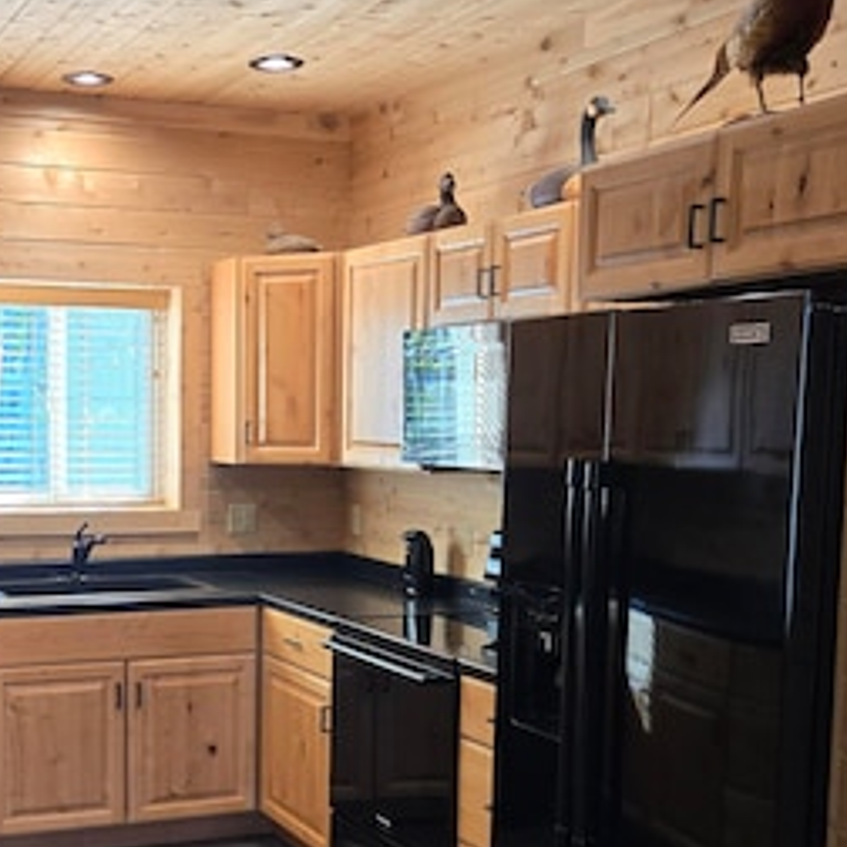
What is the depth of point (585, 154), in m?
3.89
